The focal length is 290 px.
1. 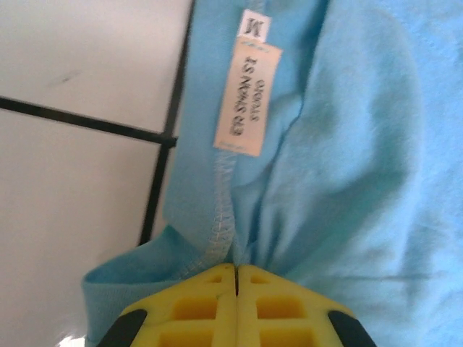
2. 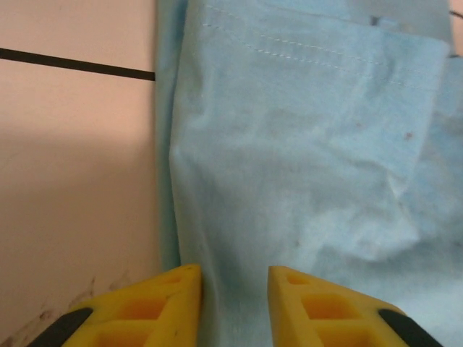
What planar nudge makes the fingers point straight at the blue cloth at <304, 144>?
31 millimeters to the right and 28 millimeters up to line up with the blue cloth at <304, 144>.
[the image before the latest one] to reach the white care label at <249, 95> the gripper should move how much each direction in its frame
Go 6 millimeters to the right, 52 millimeters up and 37 millimeters forward.
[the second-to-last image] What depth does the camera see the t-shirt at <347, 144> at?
Maybe 109 millimeters.
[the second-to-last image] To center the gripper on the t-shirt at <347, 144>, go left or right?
The t-shirt at <347, 144>? right.
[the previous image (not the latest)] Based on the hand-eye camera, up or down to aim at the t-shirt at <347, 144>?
Move up in the image.
